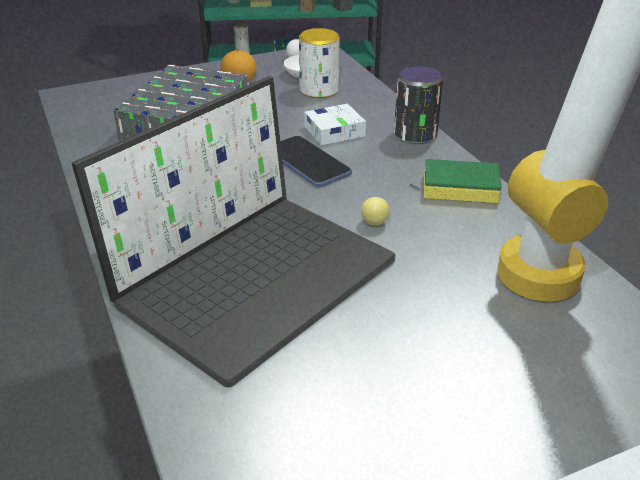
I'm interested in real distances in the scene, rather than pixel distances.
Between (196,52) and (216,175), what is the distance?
2.65 m

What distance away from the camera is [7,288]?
2051 mm

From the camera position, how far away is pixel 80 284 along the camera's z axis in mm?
2066

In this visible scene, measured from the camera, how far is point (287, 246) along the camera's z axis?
98.0 centimetres

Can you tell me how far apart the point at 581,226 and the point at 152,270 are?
520 millimetres

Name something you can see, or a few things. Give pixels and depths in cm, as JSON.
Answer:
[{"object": "box", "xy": [335, 124], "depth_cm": 122.6}, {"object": "ball", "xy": [375, 211], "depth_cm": 101.4}]

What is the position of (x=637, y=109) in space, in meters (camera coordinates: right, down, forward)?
(1.278, -0.525, 2.959)

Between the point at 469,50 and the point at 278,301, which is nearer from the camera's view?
the point at 278,301

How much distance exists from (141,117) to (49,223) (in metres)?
1.26

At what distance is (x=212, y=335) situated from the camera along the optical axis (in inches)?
33.12

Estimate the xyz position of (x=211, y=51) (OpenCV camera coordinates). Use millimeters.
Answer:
(-430, -746, 2911)

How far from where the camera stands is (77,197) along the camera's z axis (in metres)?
1.10

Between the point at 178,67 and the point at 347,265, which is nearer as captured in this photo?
the point at 347,265

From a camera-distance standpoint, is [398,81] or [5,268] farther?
[5,268]

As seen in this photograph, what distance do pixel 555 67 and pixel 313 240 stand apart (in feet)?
8.73

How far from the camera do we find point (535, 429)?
29.42 inches

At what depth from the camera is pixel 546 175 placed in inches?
33.20

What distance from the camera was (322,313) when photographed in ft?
2.88
